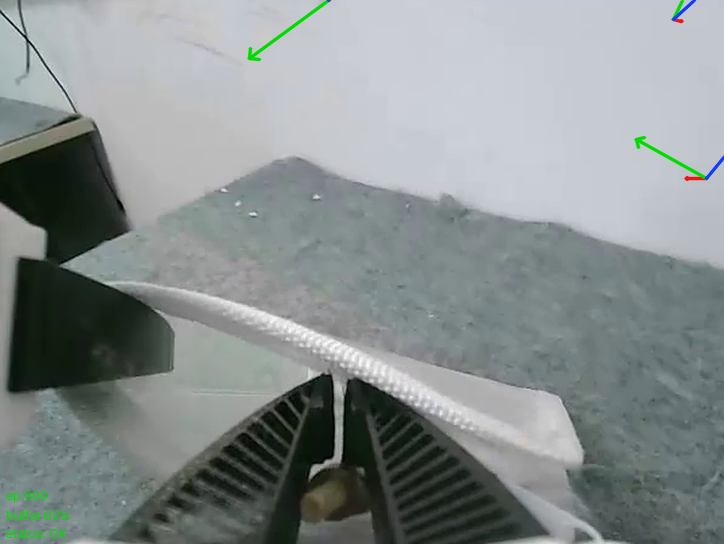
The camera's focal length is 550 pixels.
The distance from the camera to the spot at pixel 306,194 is 51cm.
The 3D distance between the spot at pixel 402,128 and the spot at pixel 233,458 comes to 42cm.
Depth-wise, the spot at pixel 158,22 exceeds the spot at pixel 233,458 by 59cm.
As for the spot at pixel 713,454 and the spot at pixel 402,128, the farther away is the spot at pixel 402,128.
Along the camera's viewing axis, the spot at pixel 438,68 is 43cm out.
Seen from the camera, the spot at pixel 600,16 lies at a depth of 32cm.
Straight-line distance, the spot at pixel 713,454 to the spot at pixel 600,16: 25cm.
